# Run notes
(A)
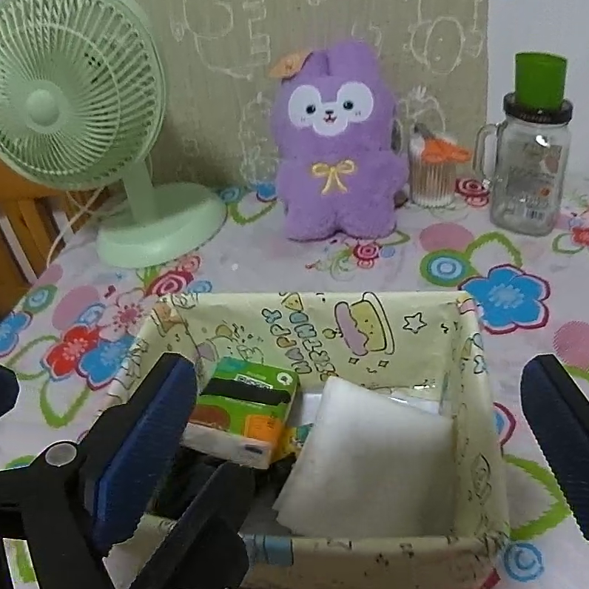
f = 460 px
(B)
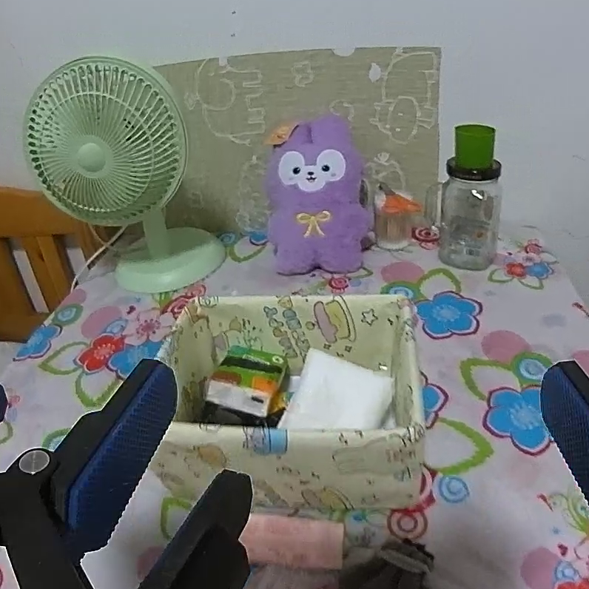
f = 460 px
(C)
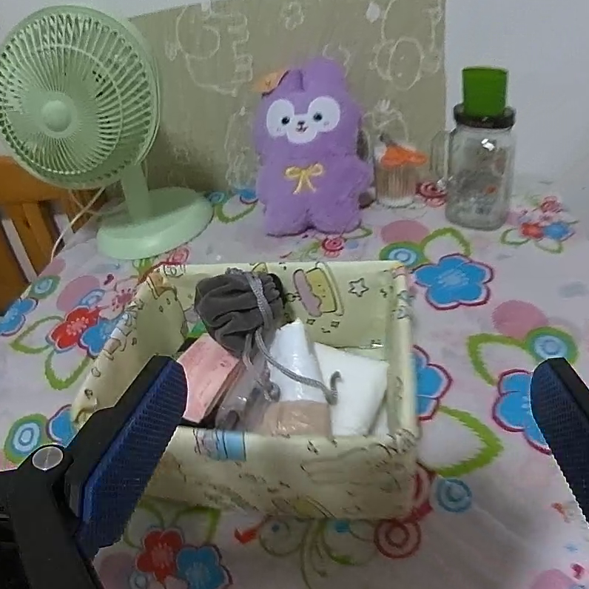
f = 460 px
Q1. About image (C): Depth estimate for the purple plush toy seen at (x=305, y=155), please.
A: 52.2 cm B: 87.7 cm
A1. A

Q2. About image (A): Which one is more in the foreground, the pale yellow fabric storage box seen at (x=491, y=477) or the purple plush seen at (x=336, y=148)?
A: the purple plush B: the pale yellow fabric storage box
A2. B

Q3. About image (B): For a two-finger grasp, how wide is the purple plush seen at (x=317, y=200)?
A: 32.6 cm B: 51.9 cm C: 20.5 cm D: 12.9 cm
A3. D

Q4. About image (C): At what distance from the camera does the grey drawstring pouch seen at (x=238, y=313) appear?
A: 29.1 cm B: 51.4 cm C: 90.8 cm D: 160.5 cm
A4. A

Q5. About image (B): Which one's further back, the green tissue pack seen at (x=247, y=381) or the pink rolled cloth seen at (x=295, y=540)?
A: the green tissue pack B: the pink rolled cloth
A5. A

